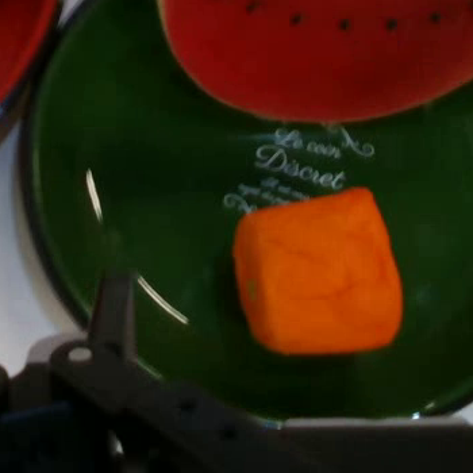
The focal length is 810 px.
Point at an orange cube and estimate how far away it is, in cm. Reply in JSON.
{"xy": [319, 289], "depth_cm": 28.0}
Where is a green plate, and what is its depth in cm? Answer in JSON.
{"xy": [142, 175], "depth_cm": 34.9}
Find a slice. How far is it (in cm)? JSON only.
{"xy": [287, 37], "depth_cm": 31.7}
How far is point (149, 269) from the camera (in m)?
0.334
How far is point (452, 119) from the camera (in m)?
0.361
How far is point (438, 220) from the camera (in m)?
0.346
